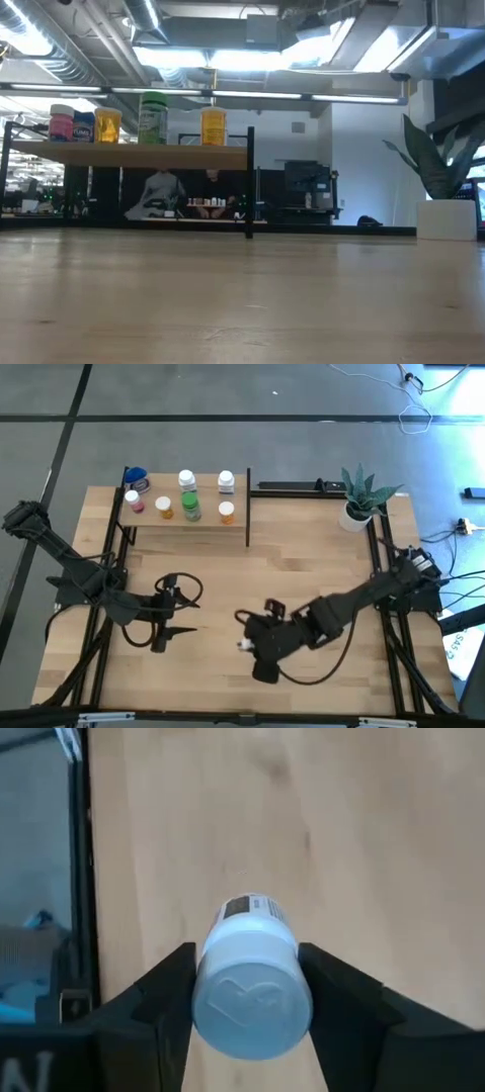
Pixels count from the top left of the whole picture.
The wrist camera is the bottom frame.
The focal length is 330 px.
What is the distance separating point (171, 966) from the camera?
0.087 meters

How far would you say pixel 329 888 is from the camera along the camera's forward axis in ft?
1.046

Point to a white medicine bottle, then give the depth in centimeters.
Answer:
(251, 985), 8.1 centimeters

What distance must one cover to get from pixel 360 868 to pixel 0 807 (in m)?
1.332

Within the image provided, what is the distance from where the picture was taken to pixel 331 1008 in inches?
3.17

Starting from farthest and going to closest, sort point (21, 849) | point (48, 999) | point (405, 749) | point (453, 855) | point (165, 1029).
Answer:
1. point (21, 849)
2. point (405, 749)
3. point (453, 855)
4. point (48, 999)
5. point (165, 1029)

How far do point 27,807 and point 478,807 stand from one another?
1.290 m

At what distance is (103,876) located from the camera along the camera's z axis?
0.344m

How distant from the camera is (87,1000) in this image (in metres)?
0.295

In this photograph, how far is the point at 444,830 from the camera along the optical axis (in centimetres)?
32.3

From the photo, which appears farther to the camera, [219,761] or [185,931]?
[219,761]

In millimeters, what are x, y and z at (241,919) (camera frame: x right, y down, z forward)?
(0, 3, 101)

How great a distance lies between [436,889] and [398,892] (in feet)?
0.103

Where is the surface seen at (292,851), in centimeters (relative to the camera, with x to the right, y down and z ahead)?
(4.9, -5.8, 33.1)

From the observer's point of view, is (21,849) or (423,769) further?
(21,849)

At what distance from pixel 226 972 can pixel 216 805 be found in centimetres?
30.2

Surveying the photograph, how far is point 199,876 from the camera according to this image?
333 mm

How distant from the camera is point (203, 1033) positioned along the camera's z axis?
8.2 cm
